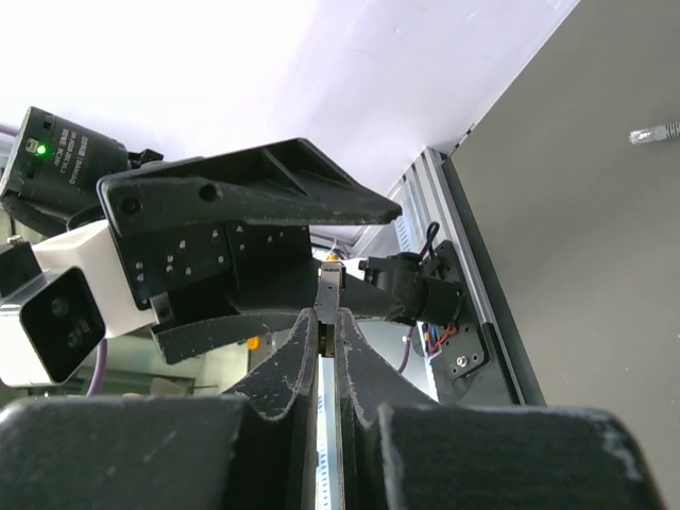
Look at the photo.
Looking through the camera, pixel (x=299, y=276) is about 235mm away.
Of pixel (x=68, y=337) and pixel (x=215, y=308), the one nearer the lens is pixel (x=68, y=337).
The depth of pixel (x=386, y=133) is 731mm.
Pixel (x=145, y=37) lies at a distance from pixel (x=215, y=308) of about 540mm.
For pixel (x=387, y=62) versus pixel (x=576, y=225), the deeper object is pixel (x=387, y=62).
